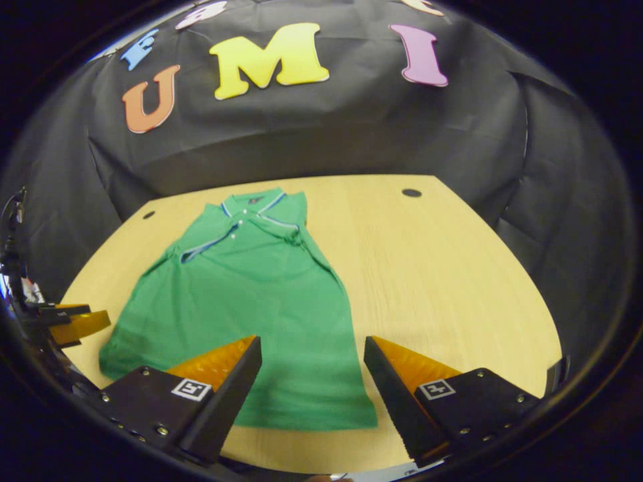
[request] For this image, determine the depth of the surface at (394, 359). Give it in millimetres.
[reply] From the lens, the surface at (394, 359) is about 103 millimetres away.
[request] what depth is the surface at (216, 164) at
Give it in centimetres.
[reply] The surface at (216, 164) lies at roughly 63.3 centimetres from the camera.
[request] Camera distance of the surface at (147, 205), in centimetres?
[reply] The surface at (147, 205) has a depth from the camera of 69.5 centimetres.
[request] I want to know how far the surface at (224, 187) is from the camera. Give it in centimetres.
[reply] From the lens, the surface at (224, 187) is about 69.8 centimetres away.
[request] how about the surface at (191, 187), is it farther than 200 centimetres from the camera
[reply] no
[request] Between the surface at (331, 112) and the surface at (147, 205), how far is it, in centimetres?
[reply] The vector from the surface at (147, 205) to the surface at (331, 112) has a length of 84.2 centimetres.
